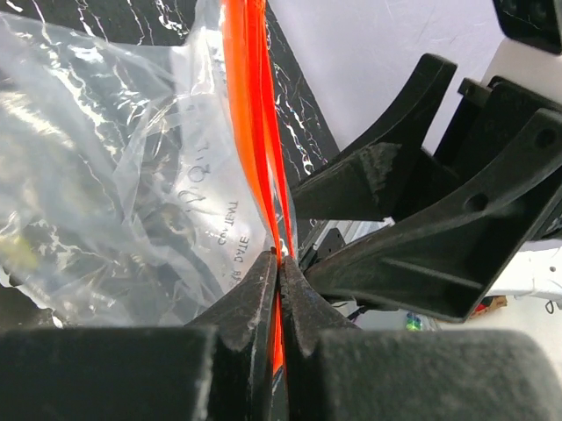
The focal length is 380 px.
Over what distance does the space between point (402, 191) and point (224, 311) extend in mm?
171

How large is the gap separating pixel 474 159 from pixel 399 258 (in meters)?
0.065

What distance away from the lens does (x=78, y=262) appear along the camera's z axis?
30.6 centimetres

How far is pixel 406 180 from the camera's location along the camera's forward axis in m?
0.226

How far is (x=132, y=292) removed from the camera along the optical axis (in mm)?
338

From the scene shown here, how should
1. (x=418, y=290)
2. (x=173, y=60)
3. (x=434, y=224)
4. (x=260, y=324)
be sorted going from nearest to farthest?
(x=260, y=324), (x=434, y=224), (x=418, y=290), (x=173, y=60)

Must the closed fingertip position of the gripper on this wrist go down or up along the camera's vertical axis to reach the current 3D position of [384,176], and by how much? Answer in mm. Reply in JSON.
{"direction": "up", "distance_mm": 40}

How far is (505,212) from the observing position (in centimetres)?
15.9

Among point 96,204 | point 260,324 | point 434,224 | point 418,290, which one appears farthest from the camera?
point 96,204

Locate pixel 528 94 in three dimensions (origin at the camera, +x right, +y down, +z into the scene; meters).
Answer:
(0.106, -0.050, 0.161)

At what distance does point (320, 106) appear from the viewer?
2.221 feet

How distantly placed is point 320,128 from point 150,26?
33.1cm

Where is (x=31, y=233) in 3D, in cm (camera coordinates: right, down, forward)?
(-18.7, 1.8, 28.3)

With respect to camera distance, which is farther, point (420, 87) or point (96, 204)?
point (96, 204)

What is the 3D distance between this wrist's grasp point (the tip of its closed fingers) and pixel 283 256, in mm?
12

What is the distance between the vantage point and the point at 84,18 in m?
0.352

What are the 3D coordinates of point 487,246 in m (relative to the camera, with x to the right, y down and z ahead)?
(0.092, 0.016, 0.167)

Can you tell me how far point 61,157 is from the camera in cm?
31.1

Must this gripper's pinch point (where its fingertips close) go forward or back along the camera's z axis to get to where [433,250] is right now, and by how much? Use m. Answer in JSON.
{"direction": "forward", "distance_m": 0.021}

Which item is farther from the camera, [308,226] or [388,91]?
[388,91]

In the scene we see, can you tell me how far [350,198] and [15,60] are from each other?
0.279 m

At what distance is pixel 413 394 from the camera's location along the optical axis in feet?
0.098

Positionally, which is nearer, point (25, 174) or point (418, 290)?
point (418, 290)

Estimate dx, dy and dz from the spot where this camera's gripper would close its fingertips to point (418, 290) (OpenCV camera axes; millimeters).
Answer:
(68, 19, 33)

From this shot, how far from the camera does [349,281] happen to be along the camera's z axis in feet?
0.565

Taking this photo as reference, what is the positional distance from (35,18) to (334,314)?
36.7cm

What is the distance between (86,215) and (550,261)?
1.671 feet
